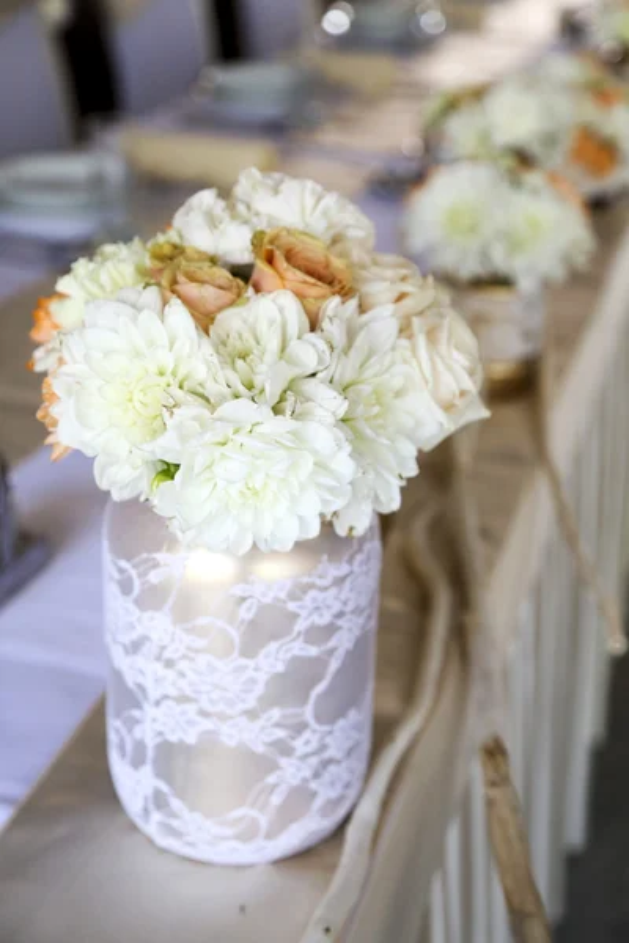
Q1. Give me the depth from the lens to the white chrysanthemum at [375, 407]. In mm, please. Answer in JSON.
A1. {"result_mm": 686}

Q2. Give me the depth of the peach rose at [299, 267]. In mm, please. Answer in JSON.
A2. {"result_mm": 705}

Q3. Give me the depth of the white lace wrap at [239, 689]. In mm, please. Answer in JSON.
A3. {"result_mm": 720}

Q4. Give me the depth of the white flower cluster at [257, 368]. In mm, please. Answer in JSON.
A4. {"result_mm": 663}

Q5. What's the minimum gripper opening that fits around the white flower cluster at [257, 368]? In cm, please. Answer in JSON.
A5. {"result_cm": 16.6}

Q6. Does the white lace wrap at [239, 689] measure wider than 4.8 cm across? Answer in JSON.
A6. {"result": true}

